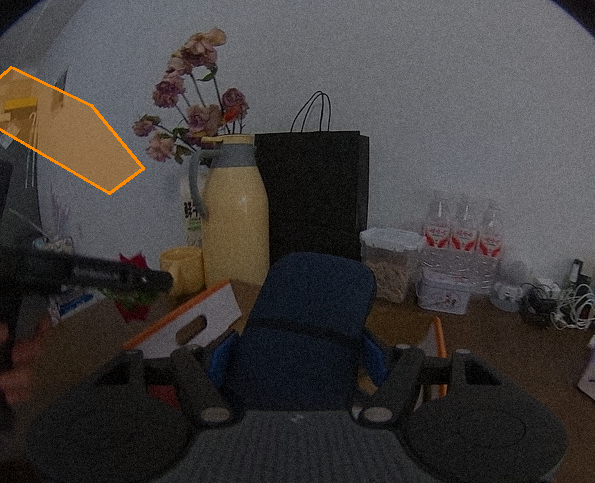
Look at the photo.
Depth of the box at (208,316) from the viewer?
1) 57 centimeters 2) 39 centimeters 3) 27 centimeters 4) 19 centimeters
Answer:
2
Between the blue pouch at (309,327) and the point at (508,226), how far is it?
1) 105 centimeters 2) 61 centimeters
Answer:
2
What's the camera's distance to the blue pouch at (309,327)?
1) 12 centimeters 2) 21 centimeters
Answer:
1
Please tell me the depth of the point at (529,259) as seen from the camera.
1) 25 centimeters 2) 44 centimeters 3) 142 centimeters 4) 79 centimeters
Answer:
2
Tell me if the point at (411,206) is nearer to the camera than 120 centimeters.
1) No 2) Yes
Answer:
2
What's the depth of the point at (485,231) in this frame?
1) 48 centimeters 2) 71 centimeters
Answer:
1
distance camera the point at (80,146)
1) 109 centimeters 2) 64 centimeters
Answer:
1
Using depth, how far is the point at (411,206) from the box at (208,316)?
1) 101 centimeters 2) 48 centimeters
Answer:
2
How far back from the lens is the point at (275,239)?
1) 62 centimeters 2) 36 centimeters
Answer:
1
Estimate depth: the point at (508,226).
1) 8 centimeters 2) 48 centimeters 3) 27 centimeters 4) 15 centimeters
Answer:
2
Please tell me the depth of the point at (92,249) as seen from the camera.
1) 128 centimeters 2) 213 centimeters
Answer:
1
